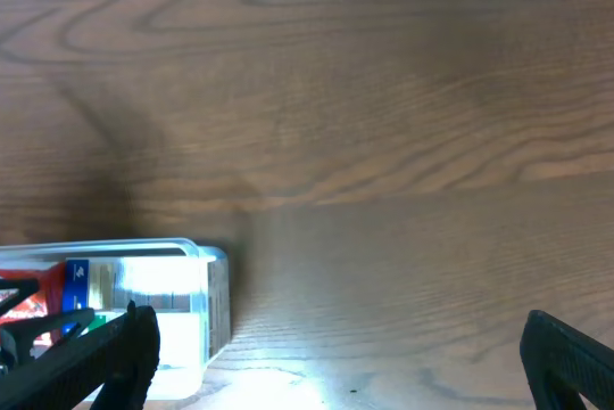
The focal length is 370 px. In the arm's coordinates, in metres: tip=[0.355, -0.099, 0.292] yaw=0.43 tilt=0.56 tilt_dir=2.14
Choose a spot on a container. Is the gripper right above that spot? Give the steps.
Container: at (168, 272)
Where the gripper would land: (365, 273)
Gap right in the picture ≈ -0.201 m
Gap up in the picture ≈ 0.000 m
Picture right, in the arm's axes = (cos(yaw), sin(yaw)) = (cos(0.43), sin(0.43)) = (0.909, 0.417)
Picture up, in the arm's axes = (-sin(yaw), cos(yaw)) = (-0.417, 0.909)
Move = gap right × picture right + gap up × picture up = -0.201 × (0.909, 0.417) + 0.000 × (-0.417, 0.909) = (-0.183, -0.084) m
New position = tip + move = (0.355, -0.099) + (-0.183, -0.084) = (0.172, -0.183) m
Distance to move = √((-0.183)² + (-0.084)²) = 0.201 m
Lined up (within 0.02 m)? 0.201 ≥ 0.02, so no
